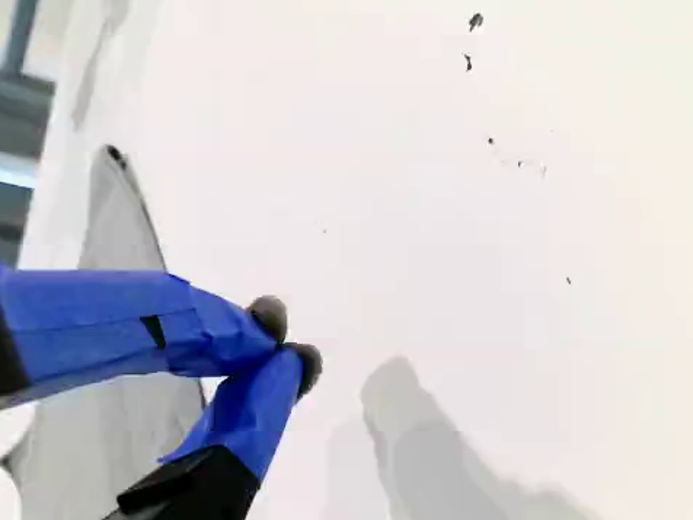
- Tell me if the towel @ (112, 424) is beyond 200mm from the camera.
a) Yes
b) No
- a)
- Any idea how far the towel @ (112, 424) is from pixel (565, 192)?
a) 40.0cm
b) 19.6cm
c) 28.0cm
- c)
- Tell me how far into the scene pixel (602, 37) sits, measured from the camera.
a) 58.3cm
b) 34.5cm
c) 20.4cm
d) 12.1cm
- d)
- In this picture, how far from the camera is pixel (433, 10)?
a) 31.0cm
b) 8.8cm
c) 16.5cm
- c)
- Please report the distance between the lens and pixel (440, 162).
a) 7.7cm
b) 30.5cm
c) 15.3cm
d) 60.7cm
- c)
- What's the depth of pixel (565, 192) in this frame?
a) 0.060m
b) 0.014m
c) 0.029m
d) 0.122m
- d)
